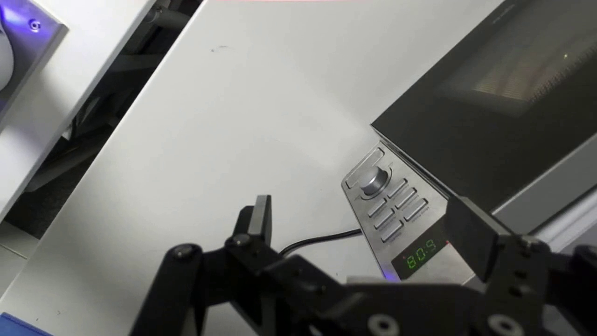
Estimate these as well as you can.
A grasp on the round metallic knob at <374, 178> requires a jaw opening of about 31 mm.
